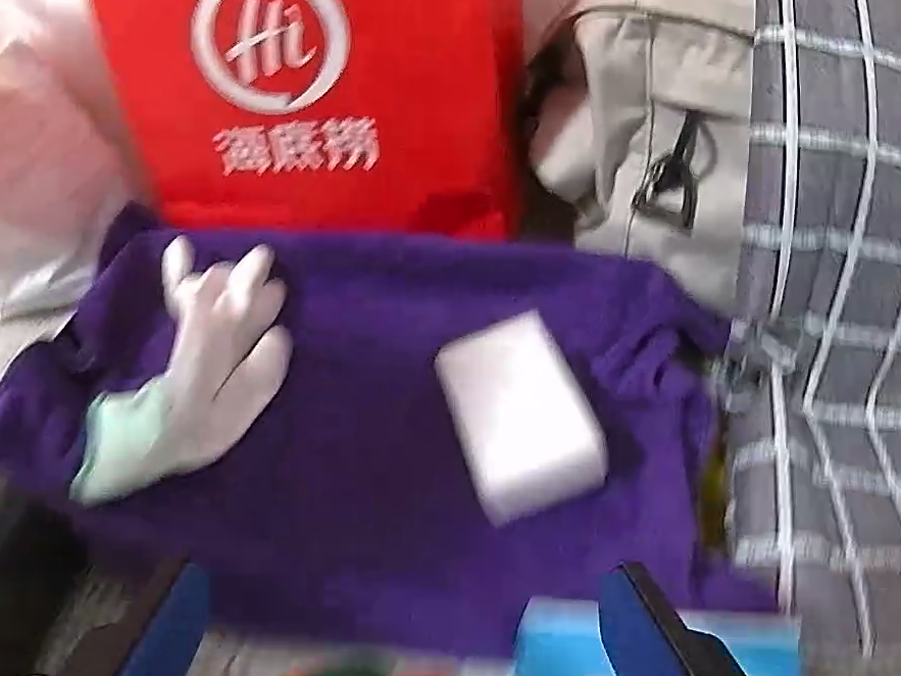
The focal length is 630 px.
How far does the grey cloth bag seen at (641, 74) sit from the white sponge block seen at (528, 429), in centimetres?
Approximately 18.6 cm

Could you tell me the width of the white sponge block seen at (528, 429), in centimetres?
Approximately 5.3 cm

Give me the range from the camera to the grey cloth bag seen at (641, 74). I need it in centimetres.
Approximately 26.4 cm

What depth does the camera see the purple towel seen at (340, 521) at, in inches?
Approximately 10.3 in

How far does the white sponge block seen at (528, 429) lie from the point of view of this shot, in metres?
Approximately 0.243 m

